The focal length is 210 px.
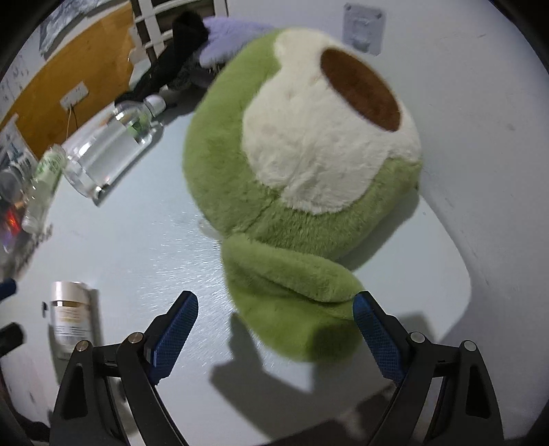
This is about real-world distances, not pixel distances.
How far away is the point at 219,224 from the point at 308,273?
51 mm

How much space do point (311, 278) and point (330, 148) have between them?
0.063 meters

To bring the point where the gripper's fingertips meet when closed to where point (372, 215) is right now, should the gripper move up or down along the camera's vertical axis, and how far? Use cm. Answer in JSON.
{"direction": "up", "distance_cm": 4.9}

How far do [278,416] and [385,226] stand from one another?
0.178 meters

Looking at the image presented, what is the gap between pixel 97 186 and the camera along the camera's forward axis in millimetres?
209

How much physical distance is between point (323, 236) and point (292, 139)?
5.1cm

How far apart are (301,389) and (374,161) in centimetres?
15.7

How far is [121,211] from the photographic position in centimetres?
19.5

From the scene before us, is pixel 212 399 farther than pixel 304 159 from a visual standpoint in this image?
Yes

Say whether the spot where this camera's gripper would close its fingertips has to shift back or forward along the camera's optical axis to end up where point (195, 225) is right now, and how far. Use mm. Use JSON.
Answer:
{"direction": "forward", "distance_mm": 51}

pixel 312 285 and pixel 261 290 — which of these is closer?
pixel 312 285

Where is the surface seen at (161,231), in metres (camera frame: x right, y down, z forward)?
(-0.110, -0.005, 0.181)

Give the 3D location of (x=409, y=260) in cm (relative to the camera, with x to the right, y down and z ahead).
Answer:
(11.3, 2.1, 15.4)

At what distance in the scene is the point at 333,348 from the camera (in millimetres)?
125

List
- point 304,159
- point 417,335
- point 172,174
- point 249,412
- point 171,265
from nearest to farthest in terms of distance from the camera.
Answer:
point 417,335 < point 304,159 < point 249,412 < point 171,265 < point 172,174

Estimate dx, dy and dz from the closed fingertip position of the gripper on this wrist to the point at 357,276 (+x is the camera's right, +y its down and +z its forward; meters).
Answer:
(0.061, -0.006, 0.024)

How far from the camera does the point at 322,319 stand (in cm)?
12.2

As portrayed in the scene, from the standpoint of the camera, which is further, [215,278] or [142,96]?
[142,96]

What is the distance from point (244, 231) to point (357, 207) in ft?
0.198

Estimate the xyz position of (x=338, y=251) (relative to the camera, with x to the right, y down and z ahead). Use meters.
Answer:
(0.036, 0.008, 0.119)

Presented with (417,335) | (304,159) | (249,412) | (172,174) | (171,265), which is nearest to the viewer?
(417,335)

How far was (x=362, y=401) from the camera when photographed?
4.49 inches

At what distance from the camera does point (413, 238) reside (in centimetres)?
16.1

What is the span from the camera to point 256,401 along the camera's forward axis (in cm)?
12.1

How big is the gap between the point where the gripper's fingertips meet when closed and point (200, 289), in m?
0.068

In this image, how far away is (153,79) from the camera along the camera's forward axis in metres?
0.198

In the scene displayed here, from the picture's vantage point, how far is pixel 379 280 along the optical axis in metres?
0.151
